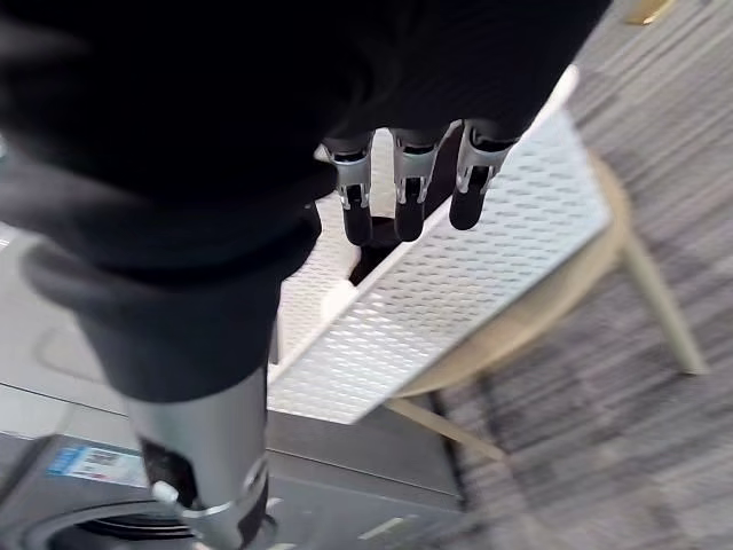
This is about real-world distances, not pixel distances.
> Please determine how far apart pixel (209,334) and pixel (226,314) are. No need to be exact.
5 mm.
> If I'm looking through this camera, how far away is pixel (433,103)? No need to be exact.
69 mm.
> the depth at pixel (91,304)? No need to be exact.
58 mm.
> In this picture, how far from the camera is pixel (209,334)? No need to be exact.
65 mm.
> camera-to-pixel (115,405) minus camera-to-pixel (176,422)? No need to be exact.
198 mm.
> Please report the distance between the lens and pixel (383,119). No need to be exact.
72 mm.
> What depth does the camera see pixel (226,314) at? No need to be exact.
65 mm.
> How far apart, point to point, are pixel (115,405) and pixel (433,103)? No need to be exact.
307 mm.
